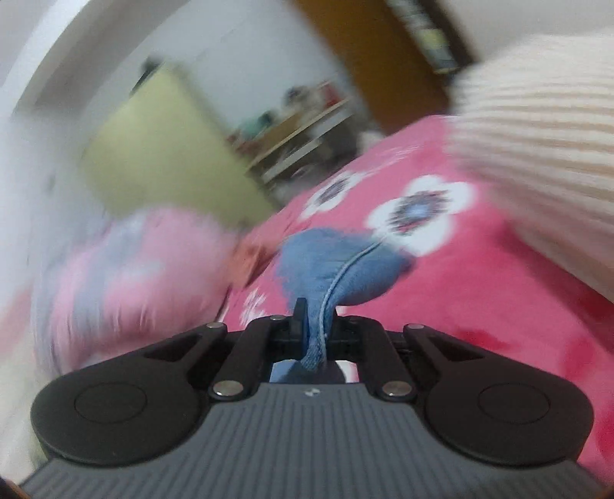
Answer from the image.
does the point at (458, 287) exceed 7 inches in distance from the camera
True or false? true
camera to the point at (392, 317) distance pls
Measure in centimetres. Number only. 26.2
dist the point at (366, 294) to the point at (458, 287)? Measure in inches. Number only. 6.6
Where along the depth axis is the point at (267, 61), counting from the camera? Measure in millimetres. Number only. 1771
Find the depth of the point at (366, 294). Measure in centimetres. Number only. 12.6
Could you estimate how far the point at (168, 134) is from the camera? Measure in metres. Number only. 1.705
